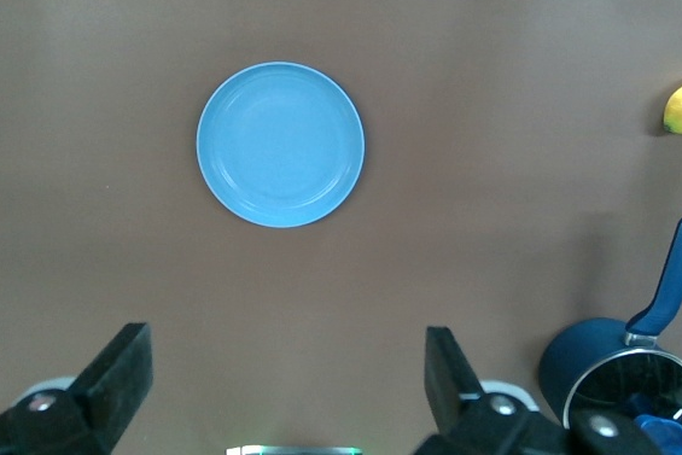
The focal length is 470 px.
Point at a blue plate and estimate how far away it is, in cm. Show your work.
Pixel: (279, 128)
Opposite edges: (197, 144), (363, 144)
Span in pixels = 363 − 197 = 166 px
Real span ≈ 19.9 cm
Depth = focal length × real span ÷ span in pixels = 470 × 19.9 ÷ 166 = 56.3 cm
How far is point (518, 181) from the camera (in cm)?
58.1
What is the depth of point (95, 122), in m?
0.57
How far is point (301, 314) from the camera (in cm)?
62.0
